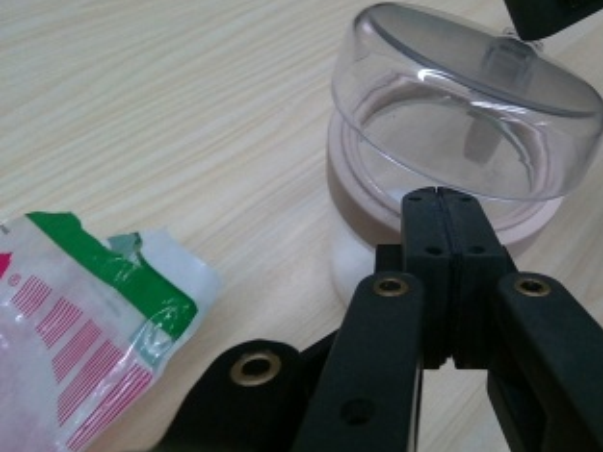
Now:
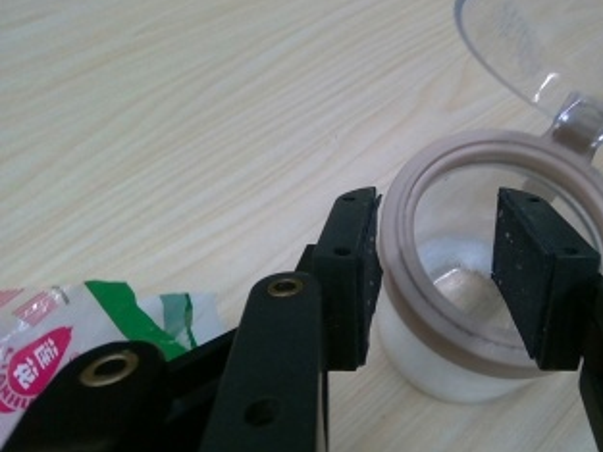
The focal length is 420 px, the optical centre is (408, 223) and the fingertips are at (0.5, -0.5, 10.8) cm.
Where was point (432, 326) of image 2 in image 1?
[381, 219]
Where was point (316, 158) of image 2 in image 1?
[271, 124]
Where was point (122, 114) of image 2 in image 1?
[69, 79]
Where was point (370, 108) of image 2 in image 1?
[324, 80]
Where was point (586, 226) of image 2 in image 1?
[521, 155]
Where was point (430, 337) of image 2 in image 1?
[377, 231]
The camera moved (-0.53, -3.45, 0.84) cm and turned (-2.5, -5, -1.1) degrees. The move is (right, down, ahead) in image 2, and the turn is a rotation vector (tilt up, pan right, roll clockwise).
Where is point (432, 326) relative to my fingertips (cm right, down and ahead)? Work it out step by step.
In image 1: (381, 219)
Lens distortion: small
With the camera's turn undone = (381, 219) rotated by (2.5, 5, 1.1) degrees = (418, 201)
Parallax in y = 201 - 326 = -125 px
Pixels from centre = 201 - 223 = -22 px
Depth = (focal length × move down - pixels from centre × move ahead) / parallax = (420 × (-3.45) - (-22) × 0.84) / (-125) = (-1449 - (-18.48)) / (-125) = -1430.52 / (-125) = 11.4 cm
Right of the camera = (x - centre x) × depth / focal length = (432 - 408) × 11.4 / 420 = 0.7 cm
Down from the camera = (y - centre y) × depth / focal length = (326 - 223) × 11.4 / 420 = 2.8 cm
From the fingertips = (right, down, depth) - fingertips = (0.7, 2.8, 11.4) - (0.5, -0.5, 10.8) = (0.2, 3.3, 0.6) cm
If I closed now, would that point be between the fingertips? no
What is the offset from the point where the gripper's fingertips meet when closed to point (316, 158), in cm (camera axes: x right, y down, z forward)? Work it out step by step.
In image 1: (271, 124)
Lens distortion: small
With the camera's turn undone = (271, 124) rotated by (2.5, 5, 1.1) degrees = (311, 105)
Parallax in y = 105 - 158 = -53 px
Pixels from centre = 105 - 223 = -118 px
Depth = (focal length × move down - pixels from centre × move ahead) / parallax = (420 × (-3.45) - (-118) × 0.84) / (-53) = (-1449 - (-99.12)) / (-53) = -1349.88 / (-53) = 25.5 cm
Right of the camera = (x - centre x) × depth / focal length = (316 - 408) × 25.5 / 420 = -5.6 cm
Down from the camera = (y - centre y) × depth / focal length = (158 - 223) × 25.5 / 420 = -3.9 cm
From the fingertips = (right, down, depth) - fingertips = (-5.6, -3.9, 25.5) - (0.5, -0.5, 10.8) = (-6.1, -3.4, 14.7) cm
If I closed now, would that point be between the fingertips? no
